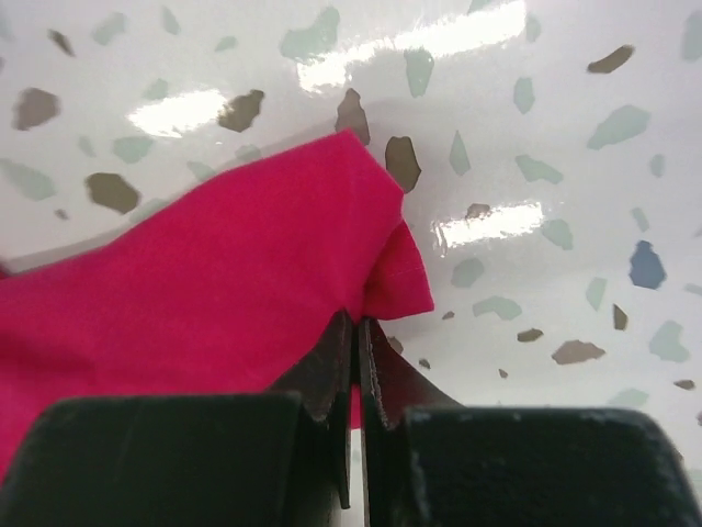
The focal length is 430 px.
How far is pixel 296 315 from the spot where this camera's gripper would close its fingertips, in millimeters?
30

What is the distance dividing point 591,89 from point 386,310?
10.3 cm

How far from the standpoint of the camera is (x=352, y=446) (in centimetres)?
10.2

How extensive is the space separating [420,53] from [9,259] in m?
0.185

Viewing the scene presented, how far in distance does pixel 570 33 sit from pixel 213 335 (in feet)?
0.547

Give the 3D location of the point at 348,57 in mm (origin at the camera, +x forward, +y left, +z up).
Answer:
(144, 4, 71)

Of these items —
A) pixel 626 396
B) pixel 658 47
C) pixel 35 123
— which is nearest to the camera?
pixel 658 47

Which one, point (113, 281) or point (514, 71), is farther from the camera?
point (113, 281)

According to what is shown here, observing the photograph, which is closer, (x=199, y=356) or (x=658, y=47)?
(x=658, y=47)

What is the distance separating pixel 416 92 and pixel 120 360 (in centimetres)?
15.4

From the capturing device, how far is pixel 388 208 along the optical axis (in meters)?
0.145

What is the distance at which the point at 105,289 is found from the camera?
0.540 feet

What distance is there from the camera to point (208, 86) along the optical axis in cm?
14.9

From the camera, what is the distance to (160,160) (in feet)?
0.526

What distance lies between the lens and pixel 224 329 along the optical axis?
0.565 feet

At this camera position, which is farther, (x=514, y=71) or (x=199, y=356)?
(x=199, y=356)

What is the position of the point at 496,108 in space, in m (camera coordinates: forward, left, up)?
(0.147, -0.047, 0.055)

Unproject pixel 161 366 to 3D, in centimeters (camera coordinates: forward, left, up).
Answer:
(17.7, 8.2, -3.9)

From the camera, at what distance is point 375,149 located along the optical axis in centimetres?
15.5

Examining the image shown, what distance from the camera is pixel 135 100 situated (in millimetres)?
153

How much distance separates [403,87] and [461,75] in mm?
20

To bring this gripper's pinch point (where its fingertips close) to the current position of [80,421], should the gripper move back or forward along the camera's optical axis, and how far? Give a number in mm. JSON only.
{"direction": "back", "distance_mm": 117}

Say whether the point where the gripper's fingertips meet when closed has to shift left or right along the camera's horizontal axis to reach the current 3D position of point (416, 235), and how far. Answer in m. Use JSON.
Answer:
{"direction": "right", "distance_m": 0.023}

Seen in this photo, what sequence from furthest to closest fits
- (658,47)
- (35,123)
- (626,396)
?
(626,396)
(35,123)
(658,47)

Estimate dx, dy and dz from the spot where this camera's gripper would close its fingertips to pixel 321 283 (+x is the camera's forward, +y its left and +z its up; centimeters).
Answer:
(1.2, 1.3, 1.3)

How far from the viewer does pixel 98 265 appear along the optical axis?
0.164m

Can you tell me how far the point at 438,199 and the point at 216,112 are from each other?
86mm
